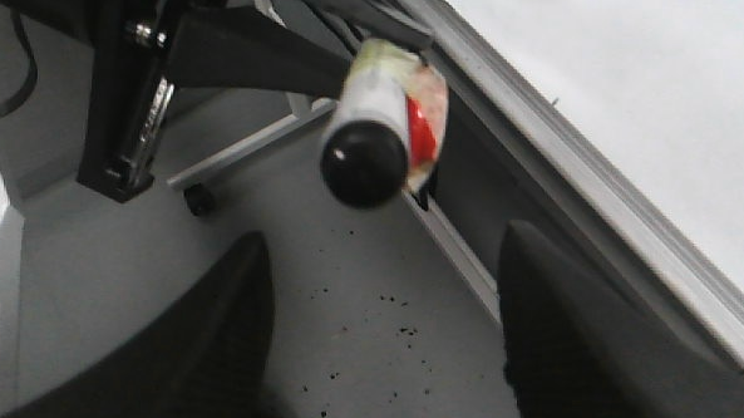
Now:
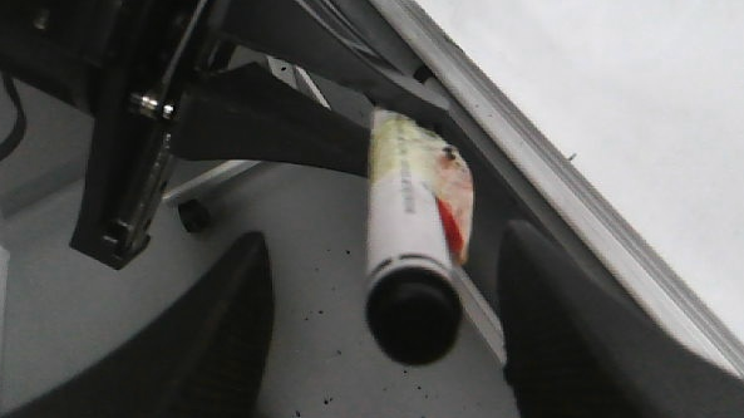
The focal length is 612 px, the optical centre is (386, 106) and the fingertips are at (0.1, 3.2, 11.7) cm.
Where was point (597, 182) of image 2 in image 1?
[580, 125]
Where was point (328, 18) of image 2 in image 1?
out of view
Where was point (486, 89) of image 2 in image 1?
[475, 43]
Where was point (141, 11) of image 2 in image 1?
out of view
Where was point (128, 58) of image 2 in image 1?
out of view
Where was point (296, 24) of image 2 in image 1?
out of view
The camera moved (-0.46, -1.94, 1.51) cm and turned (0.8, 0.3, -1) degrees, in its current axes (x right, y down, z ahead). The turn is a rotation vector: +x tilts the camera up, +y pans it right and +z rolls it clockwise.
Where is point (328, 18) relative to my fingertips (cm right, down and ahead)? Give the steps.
Match in image 1: out of view, so can't triangulate
Depth by eye ≈ 19.0 cm
Right of the camera = (x - centre x) × depth / focal length = (328 - 386) × 19.0 / 612 = -1.8 cm
Down from the camera = (y - centre y) × depth / focal length = (18 - 106) × 19.0 / 612 = -2.7 cm
From the fingertips = (right, down, depth) - fingertips = (-1.8, -2.7, 19.0) - (0.1, 3.2, 11.7) = (-1.9, -5.9, 7.3) cm
If I closed now, would that point be between the fingertips? no
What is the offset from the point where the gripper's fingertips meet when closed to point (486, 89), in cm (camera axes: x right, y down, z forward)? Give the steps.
Match in image 1: (475, 43)
Lens distortion: small
Corrected for the turn = (475, 43) rotated by (-0.8, -0.3, 1) degrees = (473, 53)
Shift in y = 53 - 89 = -36 px
Pixels from centre = 53 - 106 = -53 px
Depth = (focal length × move down - pixels from centre × move ahead) / shift = (612 × (-1.94) - (-53) × 1.51) / (-36) = (-1187.28 - (-80.03)) / (-36) = -1107.25 / (-36) = 30.8 cm
Right of the camera = (x - centre x) × depth / focal length = (486 - 386) × 30.8 / 612 = 5.0 cm
Down from the camera = (y - centre y) × depth / focal length = (89 - 106) × 30.8 / 612 = -0.9 cm
From the fingertips = (right, down, depth) - fingertips = (5.0, -0.9, 30.8) - (0.1, 3.2, 11.7) = (4.9, -4.1, 19.1) cm
If I closed now, would that point be between the fingertips? no
